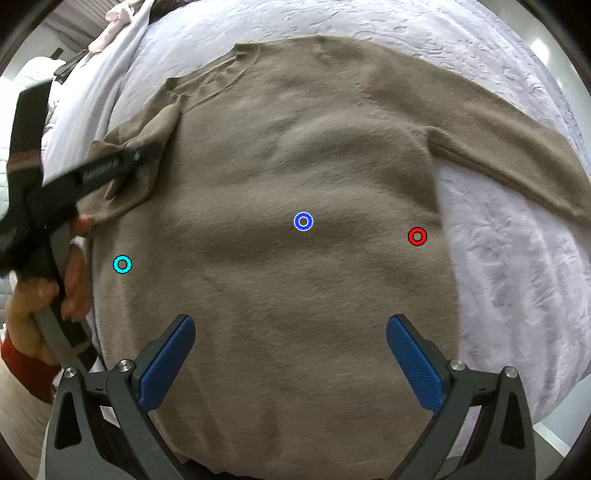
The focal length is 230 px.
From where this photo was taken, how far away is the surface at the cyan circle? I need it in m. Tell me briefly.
0.213 m or so.
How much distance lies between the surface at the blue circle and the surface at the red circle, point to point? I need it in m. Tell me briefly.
Somewhere around 0.088 m.
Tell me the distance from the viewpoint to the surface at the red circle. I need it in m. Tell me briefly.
It's 0.151 m away.
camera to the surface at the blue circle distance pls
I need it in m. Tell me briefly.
That's 0.171 m.
